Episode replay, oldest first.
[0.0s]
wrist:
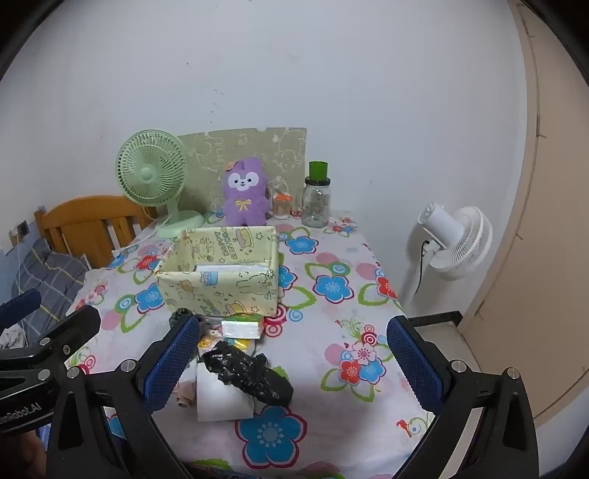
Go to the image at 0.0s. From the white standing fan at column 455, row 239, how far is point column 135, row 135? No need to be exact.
999 millimetres
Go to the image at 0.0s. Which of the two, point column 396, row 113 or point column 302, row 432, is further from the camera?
point column 396, row 113
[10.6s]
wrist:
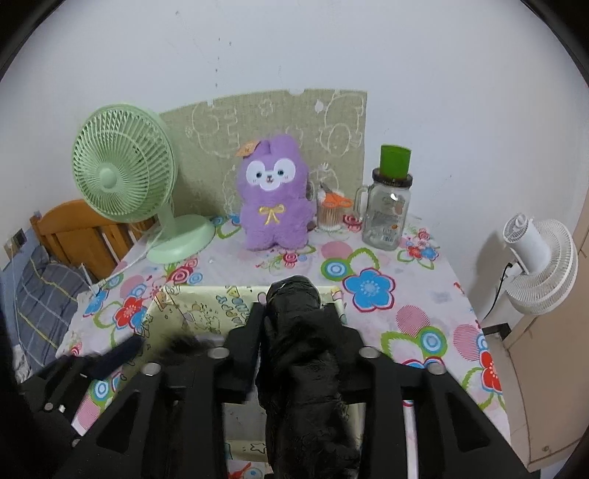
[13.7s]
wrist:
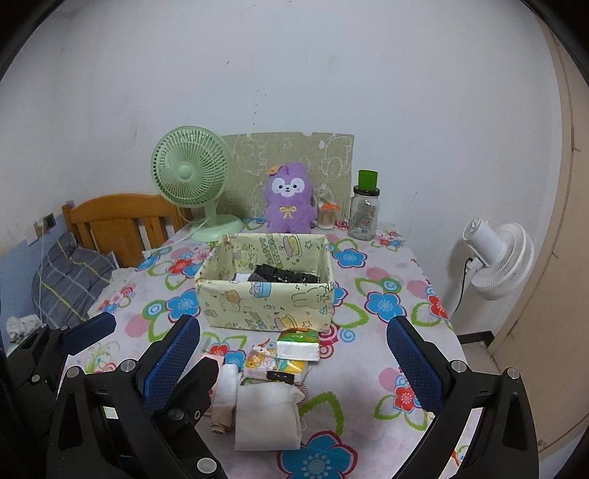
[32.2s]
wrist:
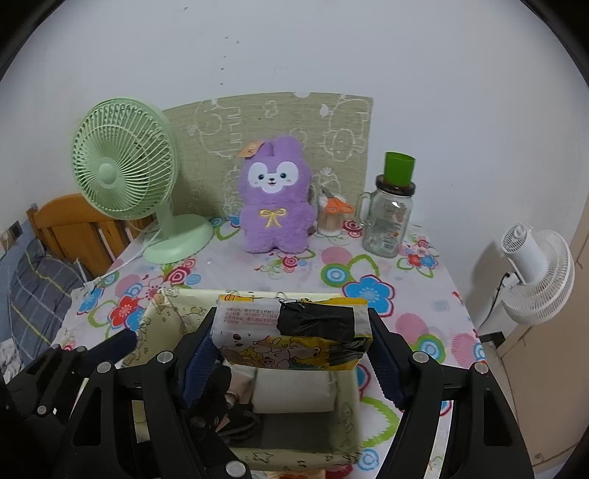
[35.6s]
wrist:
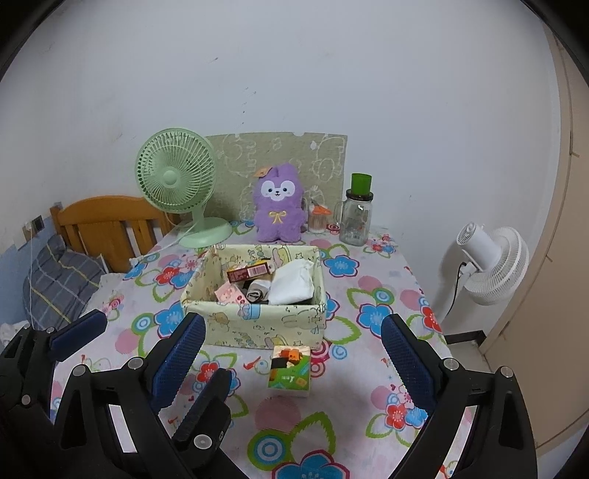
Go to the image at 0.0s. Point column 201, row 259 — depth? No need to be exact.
472 millimetres
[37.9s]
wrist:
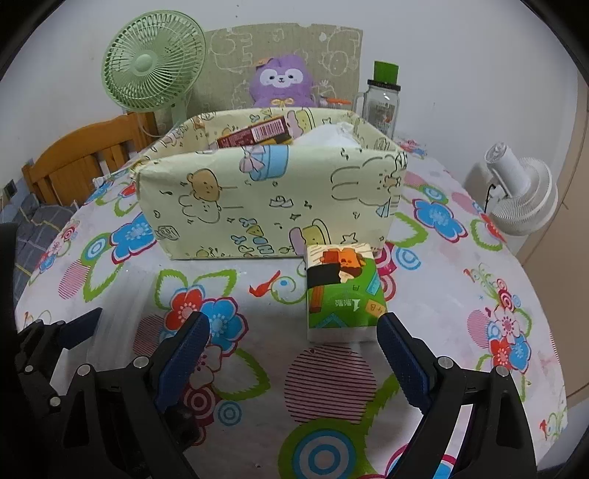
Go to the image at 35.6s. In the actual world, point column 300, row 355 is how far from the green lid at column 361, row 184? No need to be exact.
422 millimetres
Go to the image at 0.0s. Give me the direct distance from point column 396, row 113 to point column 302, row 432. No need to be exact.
854 millimetres
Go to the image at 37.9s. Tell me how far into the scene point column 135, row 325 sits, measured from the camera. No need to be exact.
146 millimetres
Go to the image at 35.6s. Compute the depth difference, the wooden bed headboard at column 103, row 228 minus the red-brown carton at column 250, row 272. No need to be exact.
392 millimetres
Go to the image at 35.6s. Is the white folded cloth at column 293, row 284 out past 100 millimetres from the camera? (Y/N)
Y
